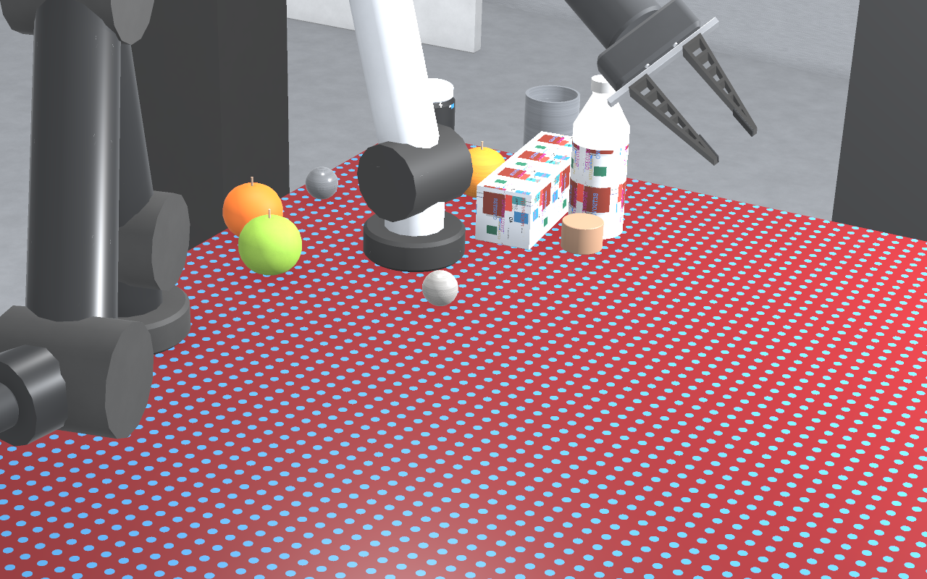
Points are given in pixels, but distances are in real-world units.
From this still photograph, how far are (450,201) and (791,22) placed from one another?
289.4 centimetres

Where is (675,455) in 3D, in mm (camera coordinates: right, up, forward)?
(193, -152, 1580)

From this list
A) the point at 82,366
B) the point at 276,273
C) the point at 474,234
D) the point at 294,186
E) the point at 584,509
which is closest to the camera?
the point at 82,366

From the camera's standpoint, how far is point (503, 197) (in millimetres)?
1980

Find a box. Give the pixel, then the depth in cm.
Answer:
[526, 193], 196.8 cm

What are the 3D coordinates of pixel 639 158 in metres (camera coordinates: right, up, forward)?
(0.423, 0.315, 4.156)

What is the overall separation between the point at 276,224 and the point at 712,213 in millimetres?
557

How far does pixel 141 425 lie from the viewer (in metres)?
1.602

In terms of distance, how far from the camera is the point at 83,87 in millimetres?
1491

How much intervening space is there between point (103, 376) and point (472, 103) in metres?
3.172

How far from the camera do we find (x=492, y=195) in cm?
198.5

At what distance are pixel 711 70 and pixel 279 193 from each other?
2031mm

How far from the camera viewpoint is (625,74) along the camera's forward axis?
1.659m

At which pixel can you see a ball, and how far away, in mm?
(439, 288), 1829 mm

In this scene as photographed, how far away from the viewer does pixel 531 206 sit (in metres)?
1.971

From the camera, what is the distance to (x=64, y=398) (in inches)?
54.74

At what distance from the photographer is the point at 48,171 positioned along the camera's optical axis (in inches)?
57.69

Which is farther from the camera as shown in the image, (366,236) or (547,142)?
(547,142)

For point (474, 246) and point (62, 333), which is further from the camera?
point (474, 246)
